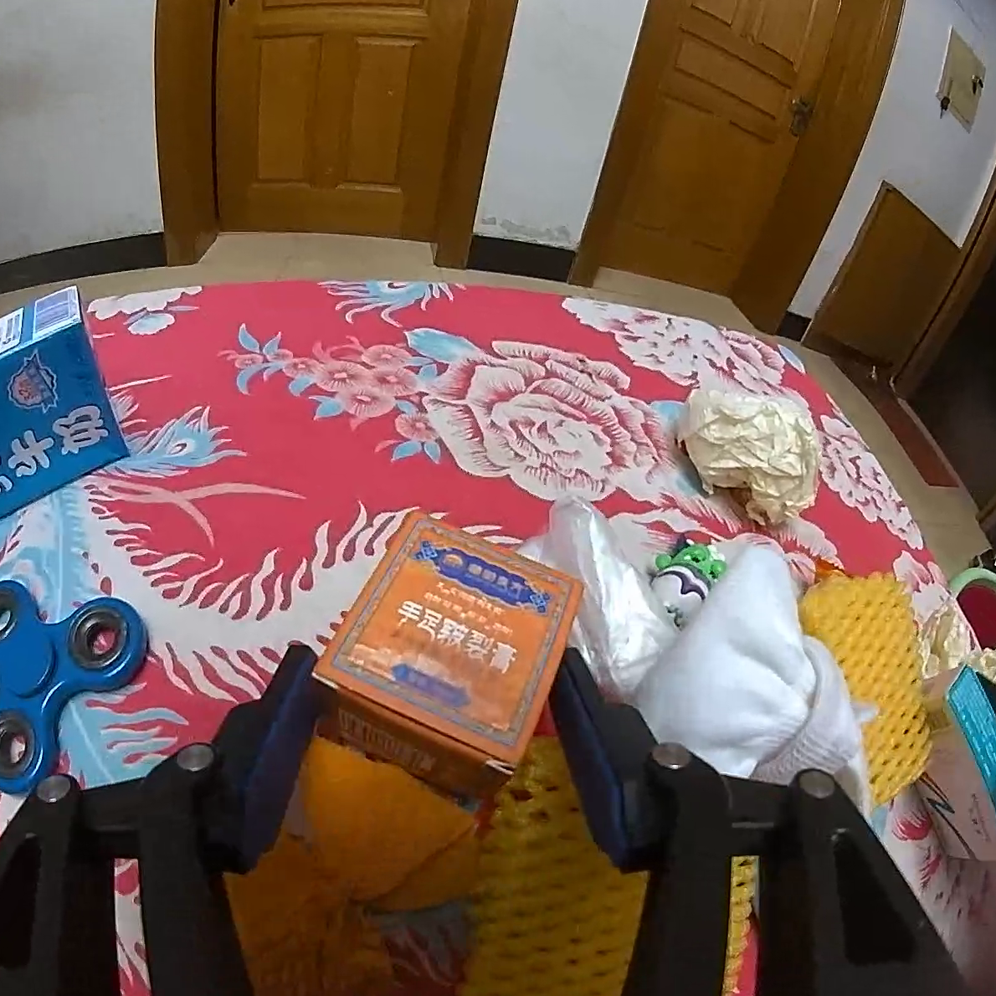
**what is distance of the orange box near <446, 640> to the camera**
10.2 cm

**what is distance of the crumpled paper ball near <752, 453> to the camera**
17.9 cm

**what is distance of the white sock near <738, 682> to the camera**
8.1 cm

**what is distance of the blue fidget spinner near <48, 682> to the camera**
11.2 cm

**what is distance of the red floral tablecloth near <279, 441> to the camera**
19.1 cm

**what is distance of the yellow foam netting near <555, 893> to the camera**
9.3 cm

